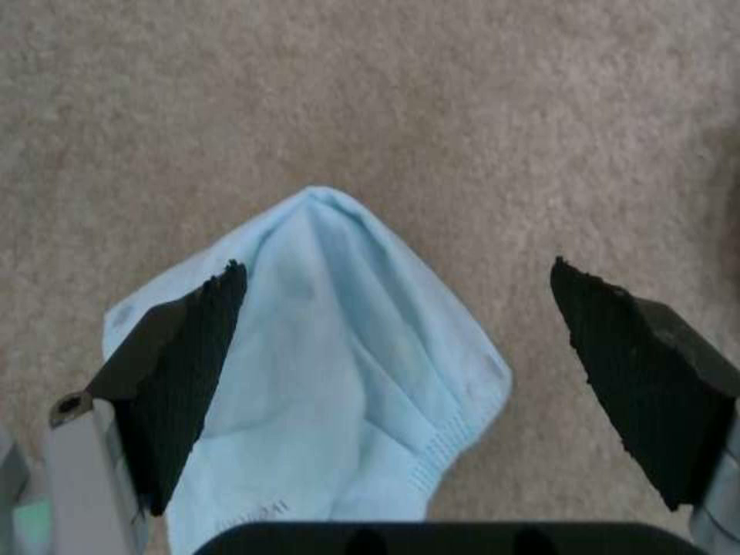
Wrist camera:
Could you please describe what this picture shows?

A crumpled light blue disposable face mask lies on a beige carpet, with the black-tipped fingers of an open gripper reaching in from both sides.

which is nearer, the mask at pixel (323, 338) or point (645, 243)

mask at pixel (323, 338)

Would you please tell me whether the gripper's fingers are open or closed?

The gripper's fingers are open.

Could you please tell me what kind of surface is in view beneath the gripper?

Beige carpet

